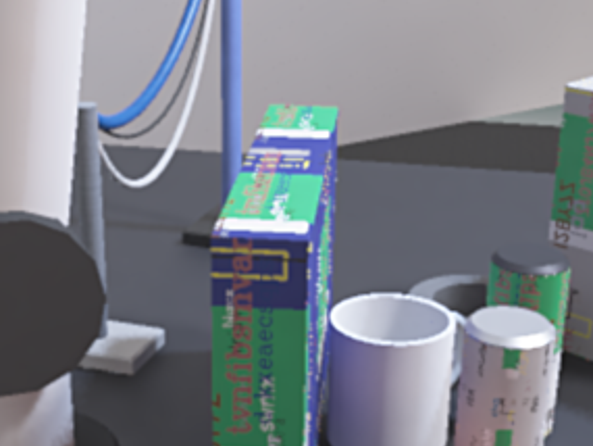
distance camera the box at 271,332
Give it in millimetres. Approx. 635 mm
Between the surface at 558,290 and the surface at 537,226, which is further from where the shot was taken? The surface at 537,226
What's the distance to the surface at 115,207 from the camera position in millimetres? Approx. 1292 mm
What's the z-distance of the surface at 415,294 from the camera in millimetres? Approx. 948 mm
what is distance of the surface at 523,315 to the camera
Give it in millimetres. Approx. 696 mm
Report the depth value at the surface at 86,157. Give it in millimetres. Approx. 885 mm
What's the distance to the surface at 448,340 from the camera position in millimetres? Approx. 779 mm
